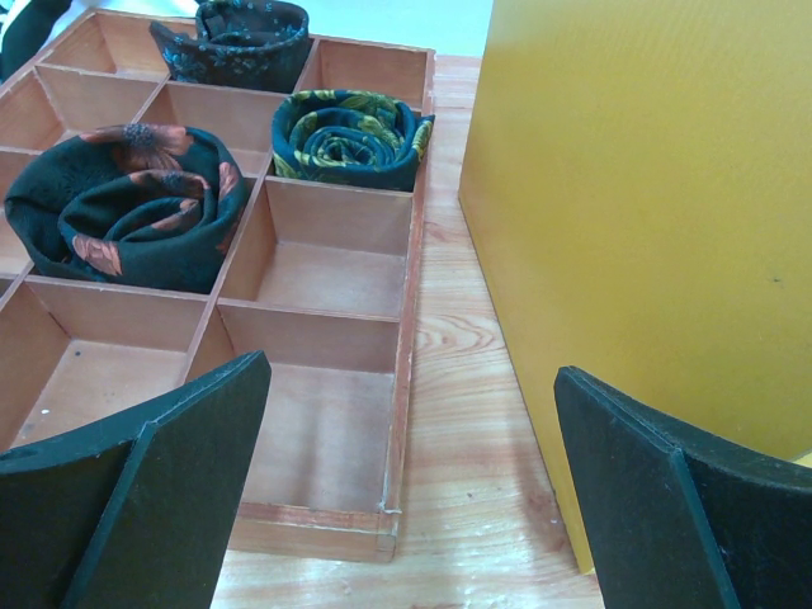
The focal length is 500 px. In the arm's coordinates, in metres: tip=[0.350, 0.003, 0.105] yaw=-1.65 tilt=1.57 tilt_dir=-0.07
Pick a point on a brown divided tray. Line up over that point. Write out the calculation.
Brown divided tray: pixel (317, 284)
Where the gripper would land: (403, 437)
Gap right in the picture ≈ -0.052 m
Gap up in the picture ≈ 0.111 m
Picture right, in the arm's axes = (cos(yaw), sin(yaw)) = (cos(-1.65), sin(-1.65)) = (-0.079, -0.997)
Picture up, in the arm's axes = (-sin(yaw), cos(yaw)) = (0.997, -0.079)
Move = gap right · picture right + gap up · picture up = -0.052 · (-0.079, -0.997) + 0.111 · (0.997, -0.079) = (0.115, 0.043) m
New position = tip + move = (0.350, 0.003) + (0.115, 0.043) = (0.465, 0.046) m
Length of the move = √(0.115² + 0.043²) = 0.123 m
Lined up before the move (within 0.02 m)? 0.123 ≥ 0.02, so no
